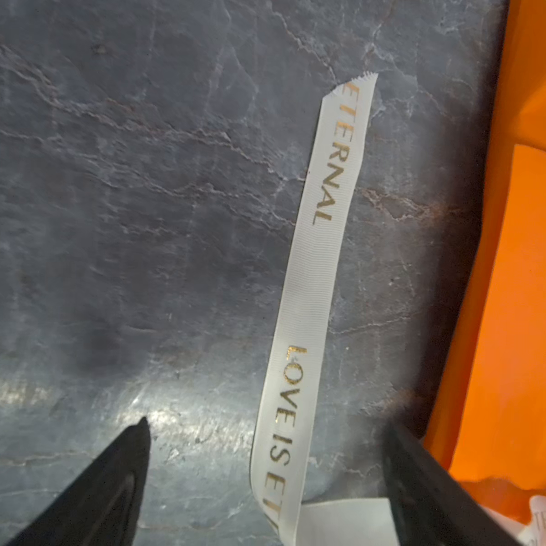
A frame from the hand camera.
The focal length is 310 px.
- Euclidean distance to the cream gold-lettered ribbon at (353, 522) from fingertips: 12.8cm
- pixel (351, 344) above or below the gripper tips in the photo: above
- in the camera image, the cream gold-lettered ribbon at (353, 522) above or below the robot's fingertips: below
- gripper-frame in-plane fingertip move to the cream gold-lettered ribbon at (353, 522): 5.6cm right; 11.1cm down
